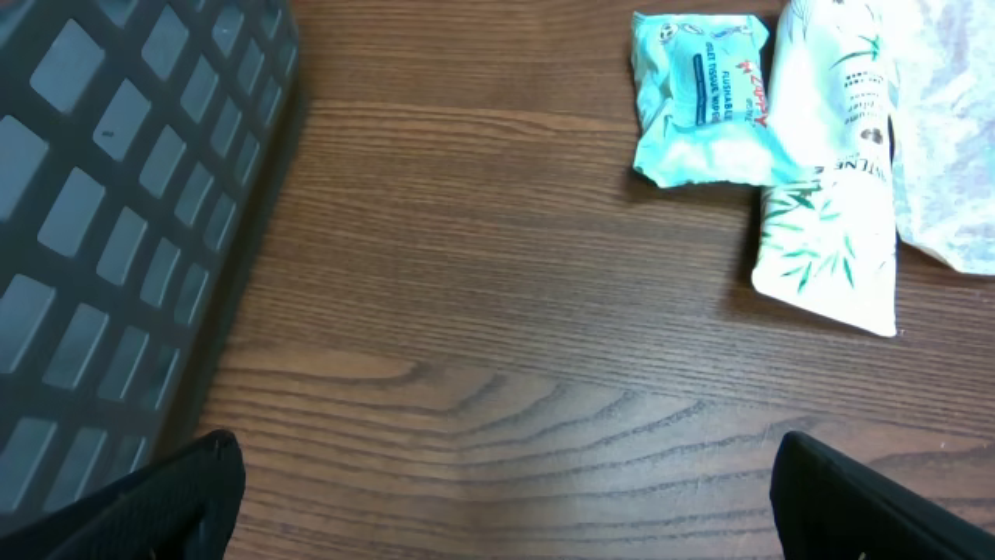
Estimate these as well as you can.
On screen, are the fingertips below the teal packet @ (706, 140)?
Yes.
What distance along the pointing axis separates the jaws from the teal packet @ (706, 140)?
I'd say 184 millimeters.
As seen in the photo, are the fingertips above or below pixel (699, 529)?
In the photo, the fingertips are above pixel (699, 529).
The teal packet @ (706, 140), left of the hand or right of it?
Hmm, right.
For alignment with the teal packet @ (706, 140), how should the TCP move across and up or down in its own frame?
The gripper should go 103 millimeters to the right and 25 millimeters up.
